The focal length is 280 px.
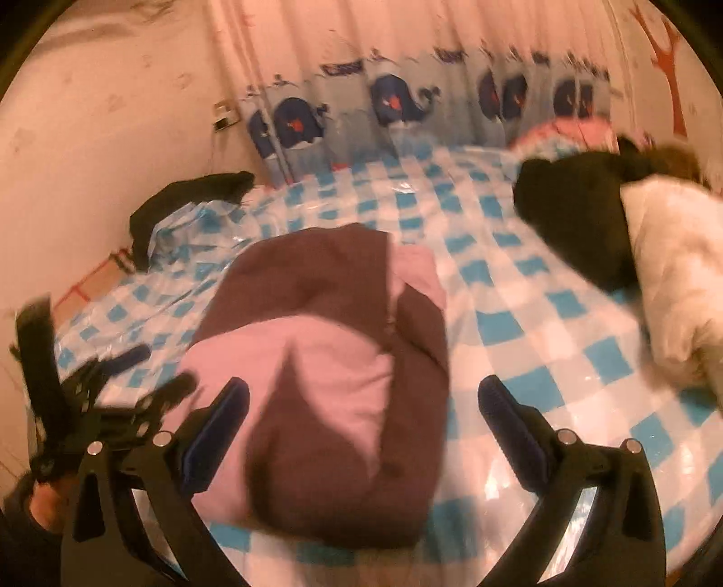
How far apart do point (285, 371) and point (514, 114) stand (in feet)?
4.231

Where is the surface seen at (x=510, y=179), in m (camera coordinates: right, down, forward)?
(0.439, -0.364, 0.671)

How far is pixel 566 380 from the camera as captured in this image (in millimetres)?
227

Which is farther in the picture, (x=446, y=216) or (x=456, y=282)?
(x=446, y=216)

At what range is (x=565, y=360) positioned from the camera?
246 millimetres

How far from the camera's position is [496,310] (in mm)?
338

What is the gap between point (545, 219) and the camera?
460 millimetres

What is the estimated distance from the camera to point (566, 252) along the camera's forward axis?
0.401 meters

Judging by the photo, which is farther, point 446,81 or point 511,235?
point 446,81

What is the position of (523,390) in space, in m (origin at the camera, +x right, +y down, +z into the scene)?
(0.163, 0.089, 0.236)

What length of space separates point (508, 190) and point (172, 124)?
1538mm

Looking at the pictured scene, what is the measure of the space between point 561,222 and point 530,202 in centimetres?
12.1

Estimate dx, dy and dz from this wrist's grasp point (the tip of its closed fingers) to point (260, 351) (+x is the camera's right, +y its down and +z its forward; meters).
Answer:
(-0.077, 0.001, 0.067)

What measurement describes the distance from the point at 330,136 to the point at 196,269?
754 mm

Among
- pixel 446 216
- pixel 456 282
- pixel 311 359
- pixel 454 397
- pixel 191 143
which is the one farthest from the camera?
pixel 191 143

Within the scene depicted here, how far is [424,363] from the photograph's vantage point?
8.64 inches

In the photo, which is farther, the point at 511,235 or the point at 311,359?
the point at 511,235

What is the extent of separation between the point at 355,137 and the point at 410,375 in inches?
42.90

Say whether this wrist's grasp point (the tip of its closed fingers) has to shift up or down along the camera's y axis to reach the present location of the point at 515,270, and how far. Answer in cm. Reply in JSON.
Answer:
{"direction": "up", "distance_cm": 8.9}

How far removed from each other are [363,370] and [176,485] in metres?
0.154

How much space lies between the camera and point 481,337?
309 mm

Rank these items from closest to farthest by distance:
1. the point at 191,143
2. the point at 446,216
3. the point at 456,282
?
the point at 456,282
the point at 446,216
the point at 191,143

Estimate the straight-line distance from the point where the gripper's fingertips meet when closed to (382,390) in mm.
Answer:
64

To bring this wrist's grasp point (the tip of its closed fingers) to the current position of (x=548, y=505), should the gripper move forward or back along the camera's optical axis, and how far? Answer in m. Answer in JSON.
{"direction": "back", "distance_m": 0.089}

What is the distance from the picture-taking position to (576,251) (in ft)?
1.213

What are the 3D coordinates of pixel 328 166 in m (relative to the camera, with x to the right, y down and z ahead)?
(-0.150, -0.605, 1.120)

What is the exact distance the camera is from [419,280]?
0.310 m
